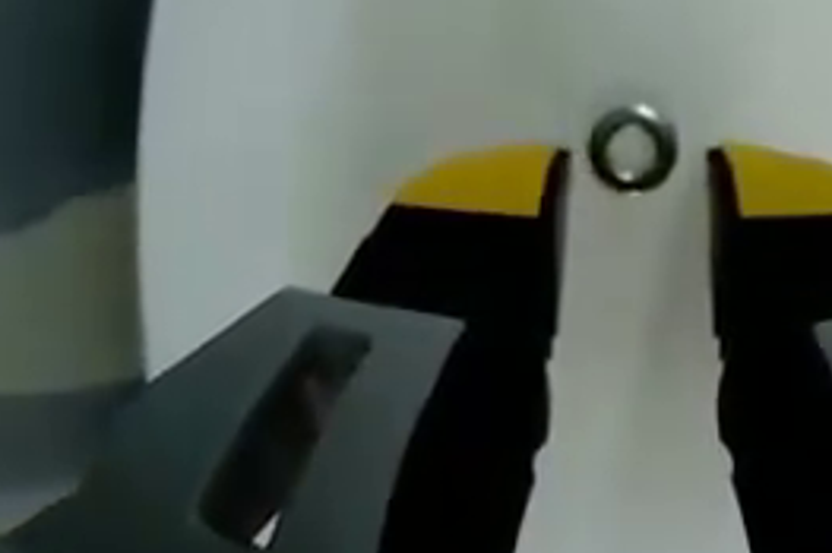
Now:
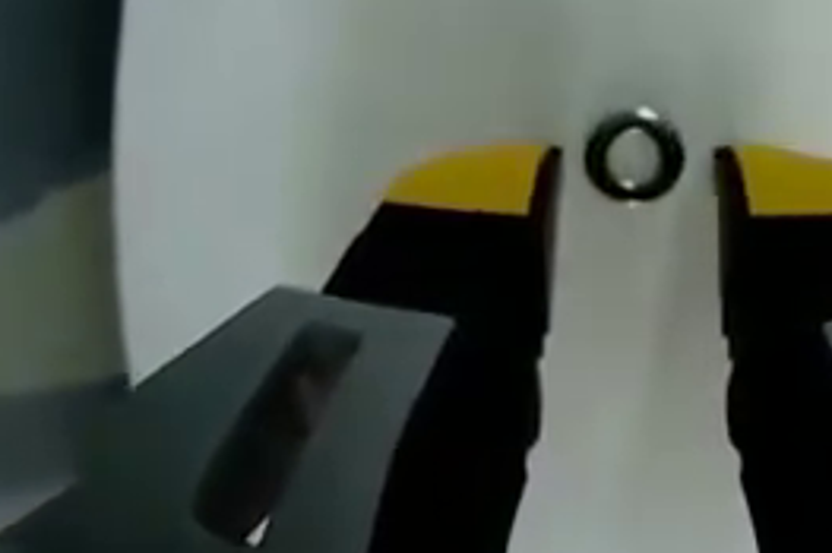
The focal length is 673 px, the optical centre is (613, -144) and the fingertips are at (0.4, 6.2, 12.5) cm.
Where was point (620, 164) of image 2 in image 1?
[619, 157]
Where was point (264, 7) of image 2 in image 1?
[283, 24]
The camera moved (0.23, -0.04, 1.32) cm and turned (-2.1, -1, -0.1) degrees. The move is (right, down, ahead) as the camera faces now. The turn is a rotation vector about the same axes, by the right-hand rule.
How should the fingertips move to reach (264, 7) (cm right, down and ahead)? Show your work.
Match in image 1: (283, 24)
Lens distortion: too large to triangulate
Estimated depth ≈ 13.2 cm
Right of the camera ≈ -7.7 cm
Down from the camera ≈ 3.4 cm
From the fingertips = (right, down, depth) - fingertips = (-7.7, 3.4, 13.2) - (0.4, 6.2, 12.5) = (-8.1, -2.8, 0.7) cm
Is that point where the fingertips would close? no
